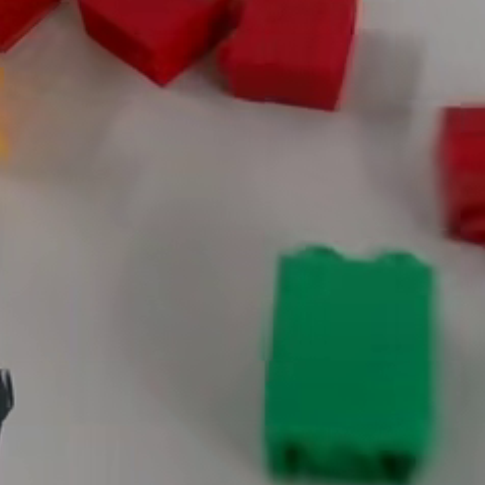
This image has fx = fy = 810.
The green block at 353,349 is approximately 3.0 centimetres in width.
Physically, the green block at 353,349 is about 4.3 centimetres in length.
